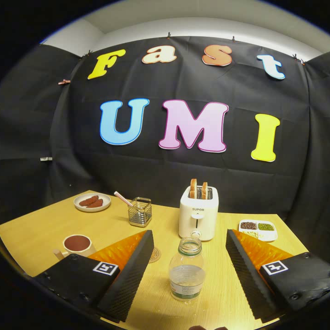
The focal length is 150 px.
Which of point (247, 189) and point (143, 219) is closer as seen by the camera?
point (143, 219)

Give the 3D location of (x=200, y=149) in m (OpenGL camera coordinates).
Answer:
(0.172, 0.089, -0.707)

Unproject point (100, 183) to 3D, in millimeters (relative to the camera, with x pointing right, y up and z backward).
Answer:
(-408, -124, -885)

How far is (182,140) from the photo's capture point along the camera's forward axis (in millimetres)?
724

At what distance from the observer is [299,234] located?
1.782 ft

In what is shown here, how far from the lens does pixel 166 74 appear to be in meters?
0.724

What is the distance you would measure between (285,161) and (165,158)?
0.652 m

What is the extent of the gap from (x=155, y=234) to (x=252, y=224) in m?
0.356

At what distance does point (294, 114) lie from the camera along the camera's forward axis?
579 mm

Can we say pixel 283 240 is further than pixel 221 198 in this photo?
No

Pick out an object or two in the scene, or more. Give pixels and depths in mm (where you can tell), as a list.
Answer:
- round coaster [154,254]
- clear plastic bottle [187,268]
- cream cup [77,245]: 273 mm
- wooden table [41,234]
- wire holder [140,212]
- white toaster [198,218]: 379 mm

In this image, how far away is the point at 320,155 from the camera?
498 millimetres

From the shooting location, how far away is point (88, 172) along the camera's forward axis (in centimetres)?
90.0

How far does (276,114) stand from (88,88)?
1239 mm

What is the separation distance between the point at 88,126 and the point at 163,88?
53.0 centimetres

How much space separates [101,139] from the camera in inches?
32.80

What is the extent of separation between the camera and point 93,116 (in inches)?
33.15
